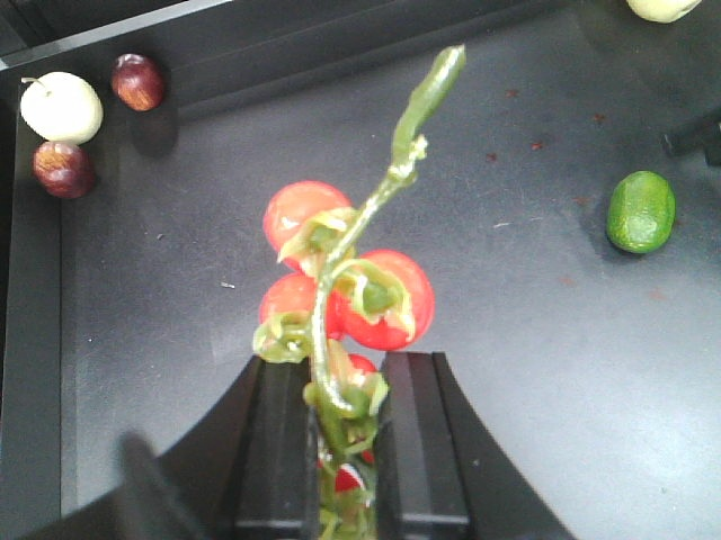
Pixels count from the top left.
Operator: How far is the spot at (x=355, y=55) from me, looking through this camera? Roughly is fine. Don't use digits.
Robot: Twenty-seven inches
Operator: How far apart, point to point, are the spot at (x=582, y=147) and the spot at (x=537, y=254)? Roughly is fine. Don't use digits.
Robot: Five inches
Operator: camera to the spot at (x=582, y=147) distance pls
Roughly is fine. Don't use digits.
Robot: Twenty-two inches
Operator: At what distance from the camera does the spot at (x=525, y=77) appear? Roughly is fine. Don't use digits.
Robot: Twenty-five inches
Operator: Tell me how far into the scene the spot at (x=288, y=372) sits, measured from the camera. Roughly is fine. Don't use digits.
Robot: Four inches
